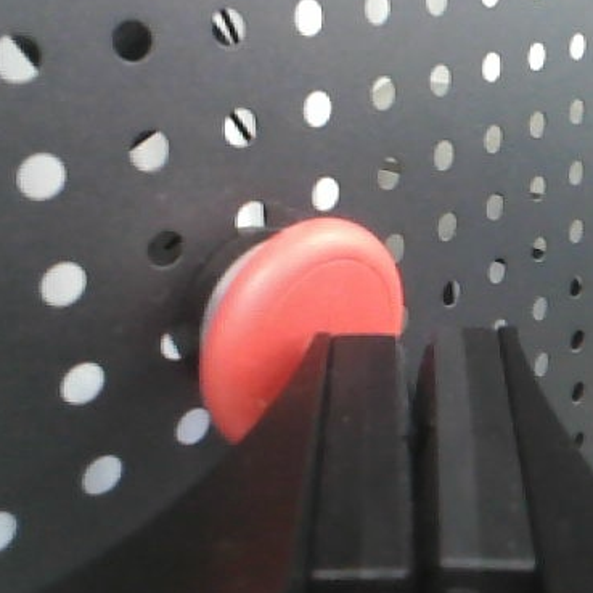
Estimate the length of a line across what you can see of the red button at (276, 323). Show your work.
Actual size ≈ 3.5 cm
Edges: (199, 375), (387, 250)
Size in the image = √((387 − 199)² + (375 − 250)²) = 226 px
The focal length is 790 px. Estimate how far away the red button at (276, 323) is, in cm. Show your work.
Distance from the camera = focal length × actual size ÷ size in the image = 790 × 3.5 ÷ 226 = 12.2 cm
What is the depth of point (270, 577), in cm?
6.2
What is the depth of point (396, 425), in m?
0.090
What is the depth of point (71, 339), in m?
0.122
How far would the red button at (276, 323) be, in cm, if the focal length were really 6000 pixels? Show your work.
Distance from the camera = focal length × actual size ÷ size in the image = 6000 × 3.5 ÷ 226 = 92.9 cm
